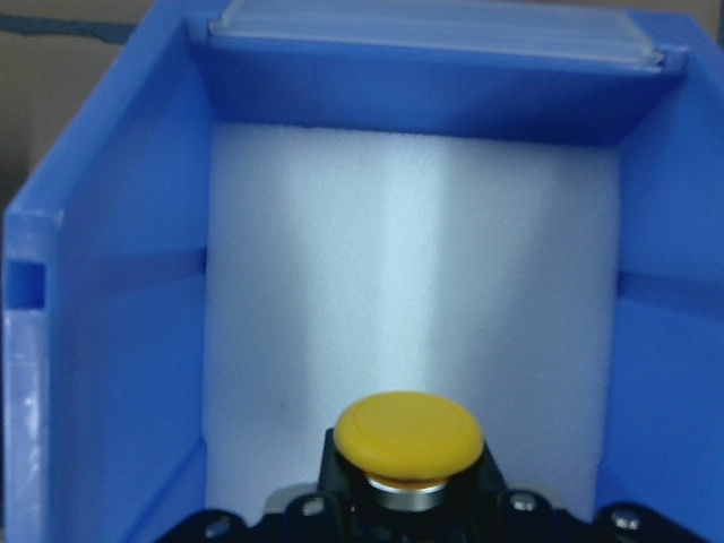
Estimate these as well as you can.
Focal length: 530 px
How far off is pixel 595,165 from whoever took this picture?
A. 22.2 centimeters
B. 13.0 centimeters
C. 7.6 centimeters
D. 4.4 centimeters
A.
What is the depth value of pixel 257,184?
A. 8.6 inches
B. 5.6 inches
A.
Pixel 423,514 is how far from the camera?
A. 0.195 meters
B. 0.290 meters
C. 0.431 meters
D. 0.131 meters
D.
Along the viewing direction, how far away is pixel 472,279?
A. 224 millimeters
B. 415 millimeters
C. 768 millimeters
A.
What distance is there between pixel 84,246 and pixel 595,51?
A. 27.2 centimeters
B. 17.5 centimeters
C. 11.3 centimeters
B.
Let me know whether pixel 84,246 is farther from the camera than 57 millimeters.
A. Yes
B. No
A.
